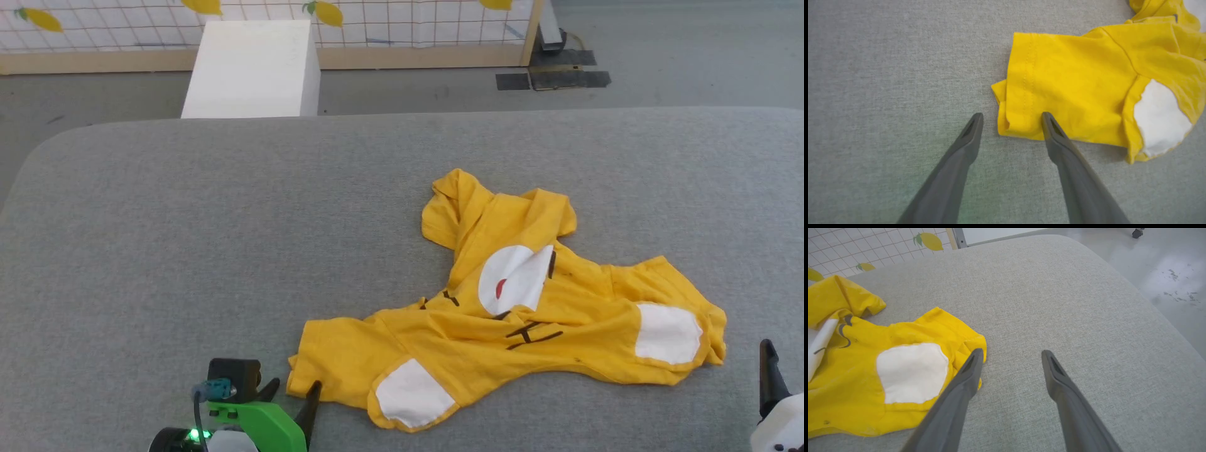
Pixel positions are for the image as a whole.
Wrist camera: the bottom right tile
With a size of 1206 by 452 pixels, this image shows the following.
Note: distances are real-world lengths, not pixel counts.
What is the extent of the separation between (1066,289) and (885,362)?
0.844 feet

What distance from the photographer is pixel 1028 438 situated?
13.7cm

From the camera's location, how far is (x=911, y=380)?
14.5 centimetres

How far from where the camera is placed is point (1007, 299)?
0.754 ft

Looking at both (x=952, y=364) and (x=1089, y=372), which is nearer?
(x=952, y=364)

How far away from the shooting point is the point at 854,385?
13.1 cm

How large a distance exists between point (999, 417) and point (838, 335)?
21.6 cm

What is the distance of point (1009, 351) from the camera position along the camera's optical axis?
18.6 centimetres

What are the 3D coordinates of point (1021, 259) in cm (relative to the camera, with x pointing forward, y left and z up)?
(29.4, -2.8, 15.3)

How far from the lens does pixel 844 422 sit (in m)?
0.123

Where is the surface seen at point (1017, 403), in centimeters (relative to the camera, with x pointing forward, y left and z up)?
(15.4, -1.0, -6.5)

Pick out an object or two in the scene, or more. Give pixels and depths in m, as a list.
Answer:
- garment (839, 383): 0.124 m

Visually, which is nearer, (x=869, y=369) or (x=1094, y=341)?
(x=869, y=369)

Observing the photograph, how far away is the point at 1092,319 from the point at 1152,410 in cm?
12.4

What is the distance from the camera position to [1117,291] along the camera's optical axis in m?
0.249

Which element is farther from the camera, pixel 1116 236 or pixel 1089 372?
pixel 1116 236

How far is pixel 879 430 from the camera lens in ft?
0.421

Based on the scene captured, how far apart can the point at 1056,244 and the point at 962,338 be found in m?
0.310
